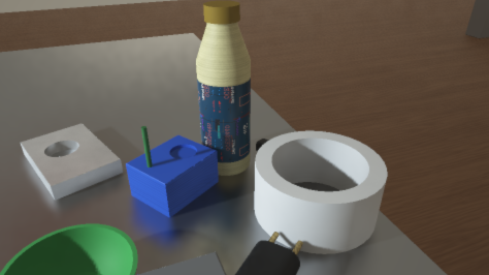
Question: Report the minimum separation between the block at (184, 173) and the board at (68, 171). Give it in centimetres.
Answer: 4cm.

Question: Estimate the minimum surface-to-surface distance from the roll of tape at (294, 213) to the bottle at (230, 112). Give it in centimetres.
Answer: 3cm.

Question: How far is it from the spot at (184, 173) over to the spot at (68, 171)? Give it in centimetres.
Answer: 12cm.

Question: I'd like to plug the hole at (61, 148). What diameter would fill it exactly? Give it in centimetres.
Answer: 3cm.

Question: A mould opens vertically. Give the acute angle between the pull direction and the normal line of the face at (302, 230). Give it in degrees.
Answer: 90°.

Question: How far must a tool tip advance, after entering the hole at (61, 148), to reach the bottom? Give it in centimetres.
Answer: 1cm.

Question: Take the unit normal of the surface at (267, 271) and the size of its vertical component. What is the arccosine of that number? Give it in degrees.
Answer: 1°.

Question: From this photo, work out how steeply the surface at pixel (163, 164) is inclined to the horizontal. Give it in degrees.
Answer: 0°.

